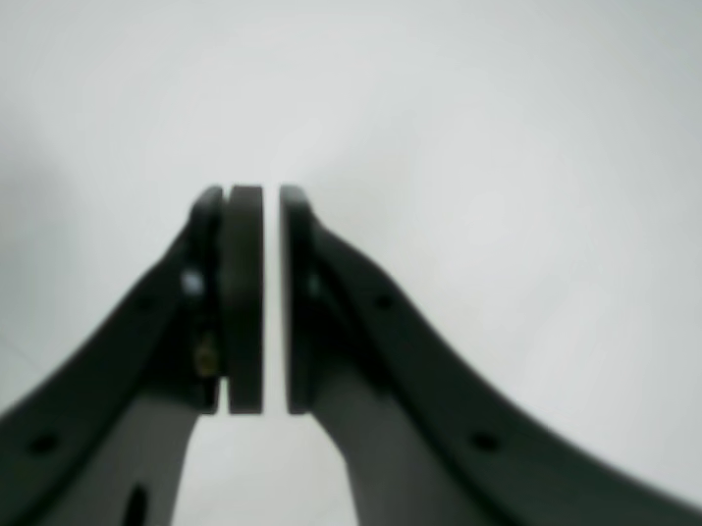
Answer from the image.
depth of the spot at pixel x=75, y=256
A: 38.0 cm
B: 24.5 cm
B: 24.5 cm

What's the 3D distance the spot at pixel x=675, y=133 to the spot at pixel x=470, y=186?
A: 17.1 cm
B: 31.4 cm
A: 17.1 cm

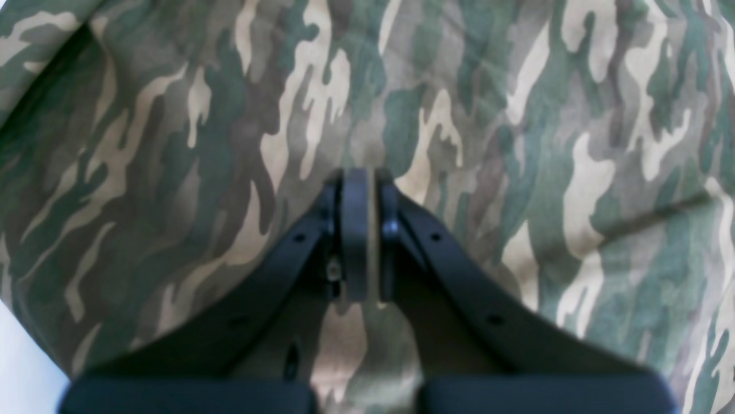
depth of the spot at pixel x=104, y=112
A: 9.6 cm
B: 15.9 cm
B: 15.9 cm

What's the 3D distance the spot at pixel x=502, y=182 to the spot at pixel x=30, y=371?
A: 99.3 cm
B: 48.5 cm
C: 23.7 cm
C: 23.7 cm

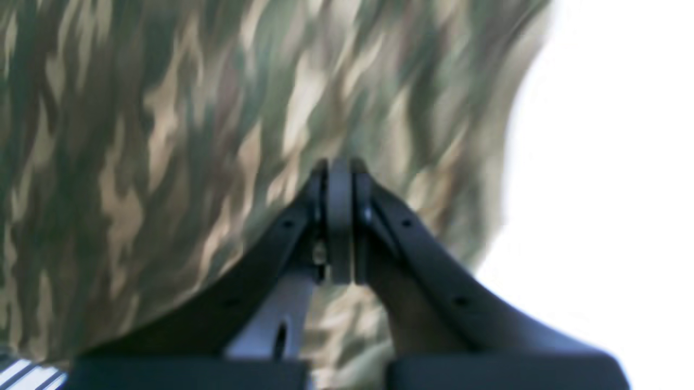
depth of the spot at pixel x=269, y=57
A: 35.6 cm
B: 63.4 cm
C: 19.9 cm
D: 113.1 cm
C: 19.9 cm

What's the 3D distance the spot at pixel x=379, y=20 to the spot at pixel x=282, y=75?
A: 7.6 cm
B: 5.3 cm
A: 7.6 cm

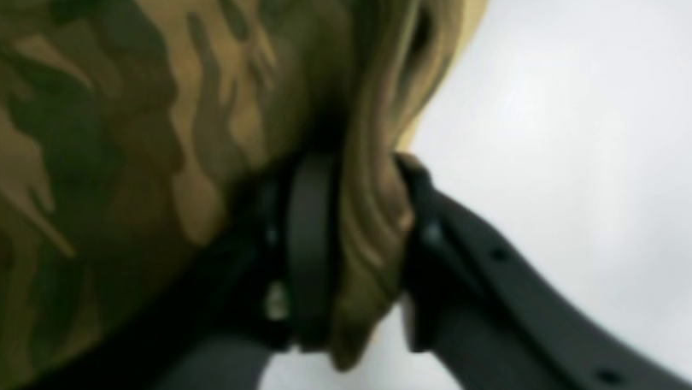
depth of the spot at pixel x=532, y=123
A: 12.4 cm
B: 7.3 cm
A: 12.4 cm

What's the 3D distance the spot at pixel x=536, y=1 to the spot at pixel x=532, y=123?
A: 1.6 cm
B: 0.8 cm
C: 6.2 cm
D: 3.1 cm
D: 3.1 cm

